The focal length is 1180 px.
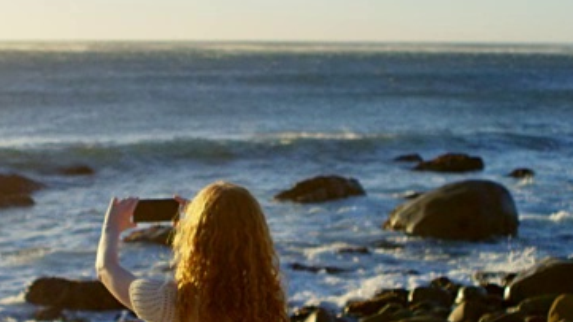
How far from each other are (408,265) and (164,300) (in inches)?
433

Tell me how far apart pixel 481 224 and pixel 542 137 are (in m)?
17.6

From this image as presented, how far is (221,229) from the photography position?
3.59m

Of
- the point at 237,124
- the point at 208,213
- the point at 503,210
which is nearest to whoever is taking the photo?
the point at 208,213

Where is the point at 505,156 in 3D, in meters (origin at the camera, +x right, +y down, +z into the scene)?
(5.32, -0.11, 28.88)

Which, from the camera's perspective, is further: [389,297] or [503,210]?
[503,210]

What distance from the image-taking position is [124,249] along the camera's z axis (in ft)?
49.8

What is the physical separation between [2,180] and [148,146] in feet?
28.3

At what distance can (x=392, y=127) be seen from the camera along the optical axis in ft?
120

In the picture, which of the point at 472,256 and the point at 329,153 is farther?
the point at 329,153

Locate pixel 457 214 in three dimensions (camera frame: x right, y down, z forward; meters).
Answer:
(2.37, 0.75, 16.39)

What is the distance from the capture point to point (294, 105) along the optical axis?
47.1 metres

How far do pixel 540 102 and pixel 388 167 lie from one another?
2751 cm

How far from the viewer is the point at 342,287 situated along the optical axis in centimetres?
1317

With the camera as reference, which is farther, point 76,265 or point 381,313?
point 76,265

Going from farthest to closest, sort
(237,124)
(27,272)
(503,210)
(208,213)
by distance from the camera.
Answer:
(237,124), (503,210), (27,272), (208,213)

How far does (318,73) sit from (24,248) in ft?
210

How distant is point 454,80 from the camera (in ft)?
244

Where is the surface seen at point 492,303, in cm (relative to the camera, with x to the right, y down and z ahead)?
(208, 144, 1195)

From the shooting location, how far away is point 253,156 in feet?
91.6

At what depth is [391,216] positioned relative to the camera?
1726 cm

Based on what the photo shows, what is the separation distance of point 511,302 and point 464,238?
4.10 meters

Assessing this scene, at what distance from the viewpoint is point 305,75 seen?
75256 millimetres
